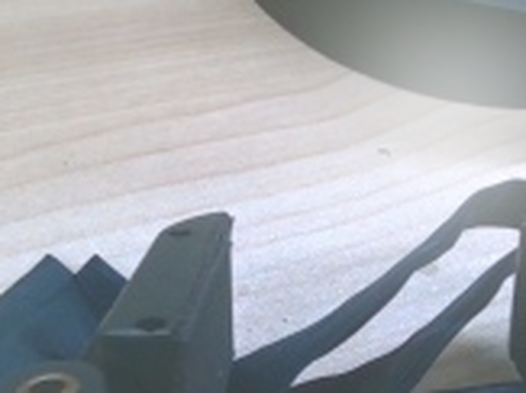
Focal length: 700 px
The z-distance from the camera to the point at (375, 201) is 150 millimetres.
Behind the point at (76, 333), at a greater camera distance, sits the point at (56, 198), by 40 millimetres.
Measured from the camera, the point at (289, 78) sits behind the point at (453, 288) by 34 millimetres.
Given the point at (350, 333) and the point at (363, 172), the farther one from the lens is the point at (363, 172).
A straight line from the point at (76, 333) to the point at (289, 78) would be 85 millimetres long.
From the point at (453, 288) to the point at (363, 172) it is 34 millimetres.
